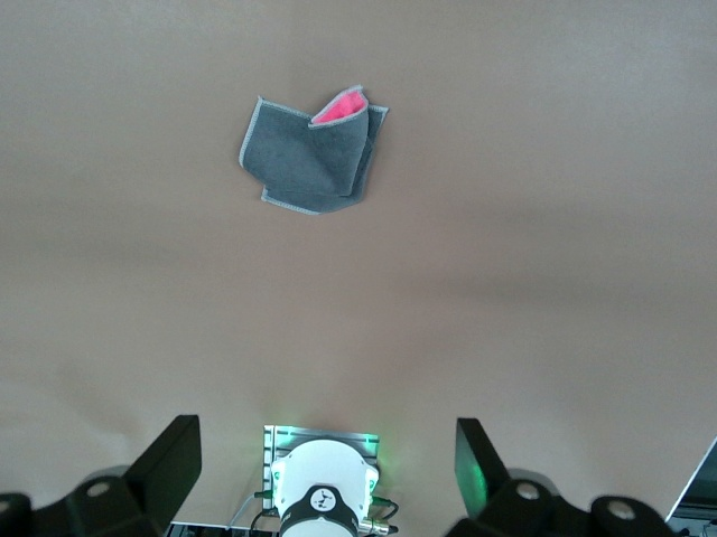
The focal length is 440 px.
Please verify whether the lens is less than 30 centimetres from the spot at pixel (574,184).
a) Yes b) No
b)
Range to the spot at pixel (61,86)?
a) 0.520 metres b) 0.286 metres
a)
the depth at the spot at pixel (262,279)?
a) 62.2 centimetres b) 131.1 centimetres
a)
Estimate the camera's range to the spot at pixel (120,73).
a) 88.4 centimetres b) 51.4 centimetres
b)
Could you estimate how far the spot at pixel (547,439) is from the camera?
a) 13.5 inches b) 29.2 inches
b)
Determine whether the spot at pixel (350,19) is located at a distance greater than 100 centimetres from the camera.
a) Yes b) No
b)
